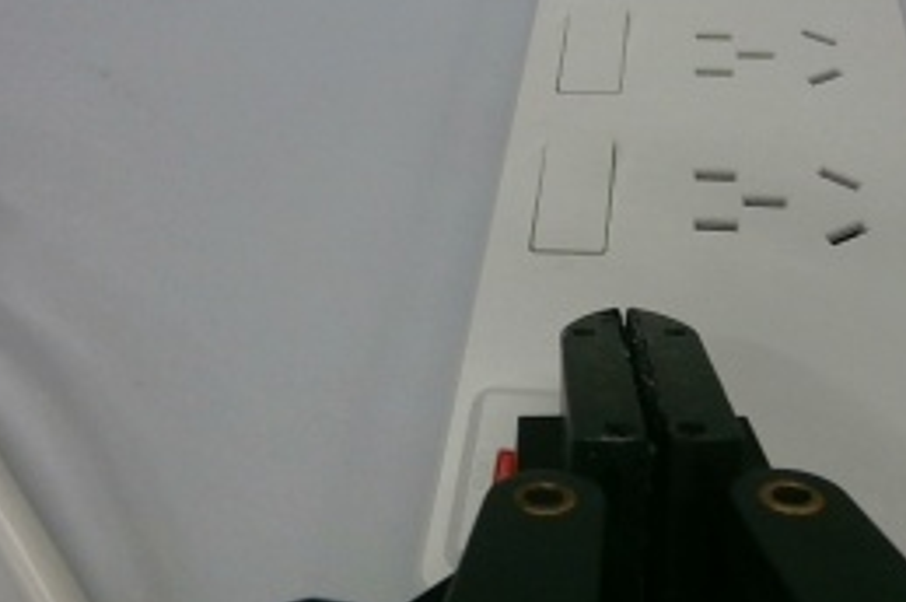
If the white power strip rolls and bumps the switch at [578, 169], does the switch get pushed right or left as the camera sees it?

left

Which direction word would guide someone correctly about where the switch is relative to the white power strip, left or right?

left

